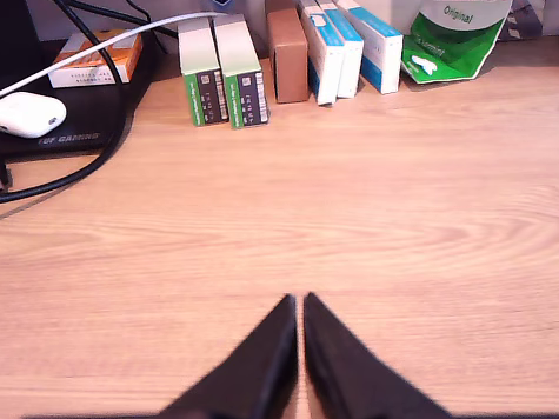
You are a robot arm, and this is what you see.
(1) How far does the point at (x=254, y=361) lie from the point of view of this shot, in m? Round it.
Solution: About 0.10 metres.
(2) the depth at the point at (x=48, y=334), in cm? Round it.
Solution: Approximately 28 centimetres.
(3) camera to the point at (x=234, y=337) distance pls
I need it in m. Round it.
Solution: Roughly 0.27 metres.
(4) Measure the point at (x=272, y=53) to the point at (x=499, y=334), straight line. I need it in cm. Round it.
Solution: ~33 centimetres
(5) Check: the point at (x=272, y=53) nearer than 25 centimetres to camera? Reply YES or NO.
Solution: NO
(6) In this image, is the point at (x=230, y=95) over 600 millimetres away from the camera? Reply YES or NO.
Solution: NO
